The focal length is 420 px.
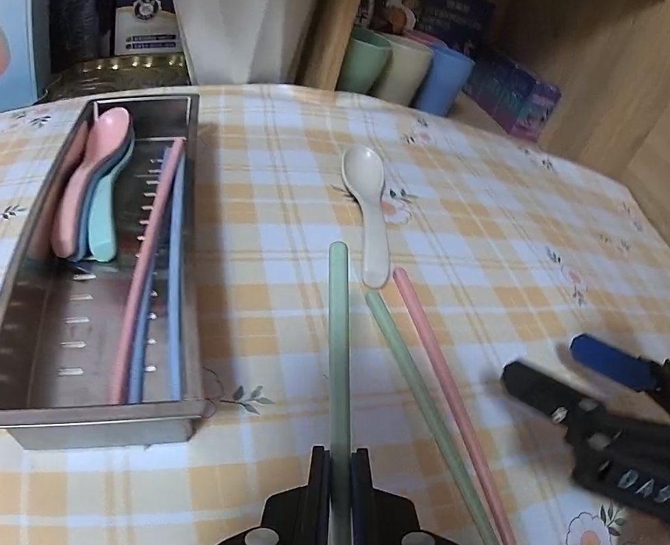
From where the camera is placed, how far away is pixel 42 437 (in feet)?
0.431

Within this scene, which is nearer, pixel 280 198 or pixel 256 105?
pixel 280 198

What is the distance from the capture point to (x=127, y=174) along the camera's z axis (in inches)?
11.38

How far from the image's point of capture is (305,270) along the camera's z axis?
255mm

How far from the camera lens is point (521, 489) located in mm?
181

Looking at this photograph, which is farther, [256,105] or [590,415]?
[256,105]

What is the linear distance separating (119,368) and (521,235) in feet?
1.094

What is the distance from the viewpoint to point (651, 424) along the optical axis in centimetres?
12.3

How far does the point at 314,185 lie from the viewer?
32.6cm

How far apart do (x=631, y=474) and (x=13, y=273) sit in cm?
26.9

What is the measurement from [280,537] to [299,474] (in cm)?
9.7

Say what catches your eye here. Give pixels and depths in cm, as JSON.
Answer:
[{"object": "cream spoon", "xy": [368, 203], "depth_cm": 30.2}, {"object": "pink spoon", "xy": [92, 163], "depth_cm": 24.6}, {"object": "steel tray", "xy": [20, 305], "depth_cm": 15.9}, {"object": "teal spoon", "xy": [101, 222], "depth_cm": 22.3}]

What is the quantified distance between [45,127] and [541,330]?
1.546 feet

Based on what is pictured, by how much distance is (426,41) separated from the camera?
55.2 cm

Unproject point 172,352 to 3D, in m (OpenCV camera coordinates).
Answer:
(-0.077, 0.036, 0.188)

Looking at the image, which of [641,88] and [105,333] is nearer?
[105,333]

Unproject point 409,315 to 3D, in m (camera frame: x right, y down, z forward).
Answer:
(0.045, 0.025, 0.249)

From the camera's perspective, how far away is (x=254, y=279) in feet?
0.789
